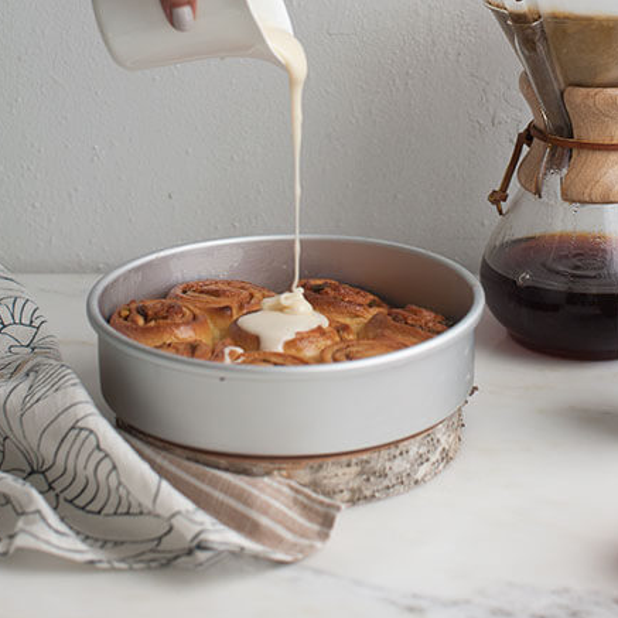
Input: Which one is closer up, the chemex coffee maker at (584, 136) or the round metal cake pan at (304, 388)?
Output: the round metal cake pan
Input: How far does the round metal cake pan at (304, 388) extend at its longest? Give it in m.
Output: ~0.209 meters
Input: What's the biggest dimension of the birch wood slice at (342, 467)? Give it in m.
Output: ~0.182 meters
